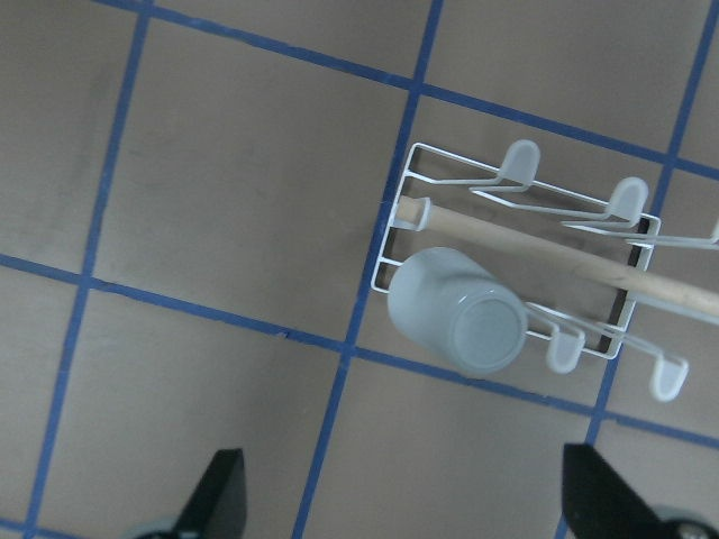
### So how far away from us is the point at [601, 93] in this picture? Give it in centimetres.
45.0

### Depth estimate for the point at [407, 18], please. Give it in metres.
0.441

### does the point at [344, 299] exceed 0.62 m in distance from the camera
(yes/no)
no

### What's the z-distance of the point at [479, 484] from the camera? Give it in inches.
19.0

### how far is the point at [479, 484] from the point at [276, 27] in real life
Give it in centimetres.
44.3

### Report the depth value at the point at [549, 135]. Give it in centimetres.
45.2

